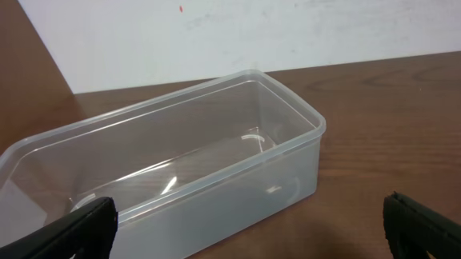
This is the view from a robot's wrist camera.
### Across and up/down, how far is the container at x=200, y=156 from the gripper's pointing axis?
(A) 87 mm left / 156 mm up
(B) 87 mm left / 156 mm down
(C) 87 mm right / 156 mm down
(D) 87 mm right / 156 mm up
(B) 87 mm left / 156 mm down

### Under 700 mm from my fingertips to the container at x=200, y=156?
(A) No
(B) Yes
(B) Yes

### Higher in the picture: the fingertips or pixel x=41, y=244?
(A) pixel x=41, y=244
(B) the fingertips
(B) the fingertips

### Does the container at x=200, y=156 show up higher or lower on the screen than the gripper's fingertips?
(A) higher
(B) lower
(A) higher

